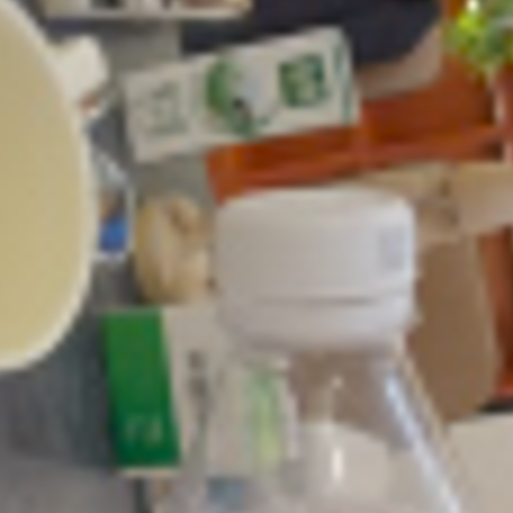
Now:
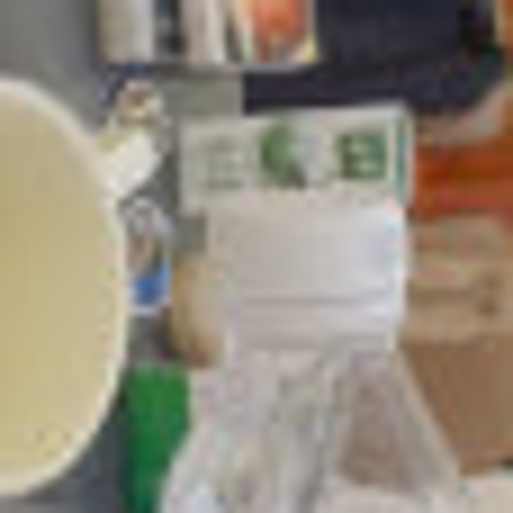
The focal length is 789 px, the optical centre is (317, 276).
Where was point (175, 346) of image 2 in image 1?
[142, 289]
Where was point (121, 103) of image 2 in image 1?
hidden
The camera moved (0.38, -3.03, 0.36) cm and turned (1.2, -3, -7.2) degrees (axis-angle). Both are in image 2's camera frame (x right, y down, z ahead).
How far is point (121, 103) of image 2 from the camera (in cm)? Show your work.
In image 1: hidden, so can't triangulate
Depth by eye ≈ 39.2 cm
